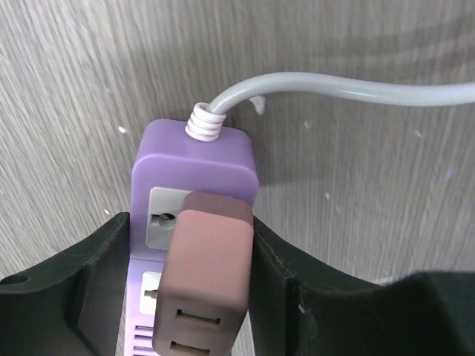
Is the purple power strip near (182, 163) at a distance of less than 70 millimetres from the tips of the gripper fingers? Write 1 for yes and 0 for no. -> 1
